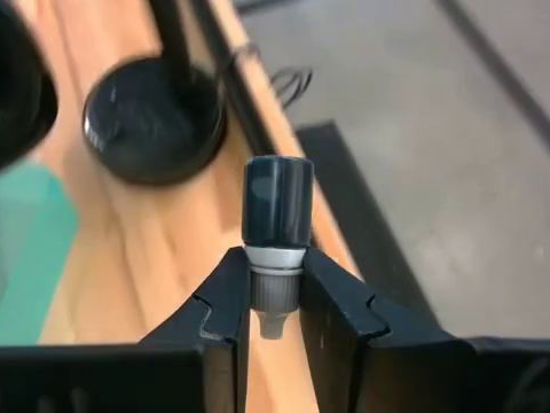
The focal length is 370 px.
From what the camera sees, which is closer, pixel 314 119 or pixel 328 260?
pixel 328 260

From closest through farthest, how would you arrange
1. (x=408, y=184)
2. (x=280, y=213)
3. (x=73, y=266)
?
1. (x=280, y=213)
2. (x=73, y=266)
3. (x=408, y=184)

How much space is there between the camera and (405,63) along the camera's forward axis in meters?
1.526

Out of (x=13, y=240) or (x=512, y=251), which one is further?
(x=512, y=251)

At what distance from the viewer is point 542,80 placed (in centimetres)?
152.7

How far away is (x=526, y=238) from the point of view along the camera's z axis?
1.290m

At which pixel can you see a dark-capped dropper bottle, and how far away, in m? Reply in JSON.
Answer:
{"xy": [275, 218], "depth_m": 0.099}

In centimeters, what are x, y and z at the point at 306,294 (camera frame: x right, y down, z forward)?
(0.8, 2.2, 9.4)

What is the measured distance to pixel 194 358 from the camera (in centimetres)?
3.5

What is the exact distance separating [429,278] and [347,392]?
1.259 m

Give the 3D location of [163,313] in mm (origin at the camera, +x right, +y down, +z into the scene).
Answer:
(-89, 85, 290)

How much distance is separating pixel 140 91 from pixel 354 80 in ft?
4.238

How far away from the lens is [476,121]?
144.6 cm

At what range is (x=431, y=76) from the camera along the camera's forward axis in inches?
59.40

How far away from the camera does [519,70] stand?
1.541m

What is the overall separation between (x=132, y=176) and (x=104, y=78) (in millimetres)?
101

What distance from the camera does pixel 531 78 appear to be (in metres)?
1.529

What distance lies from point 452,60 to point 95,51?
5.010ft
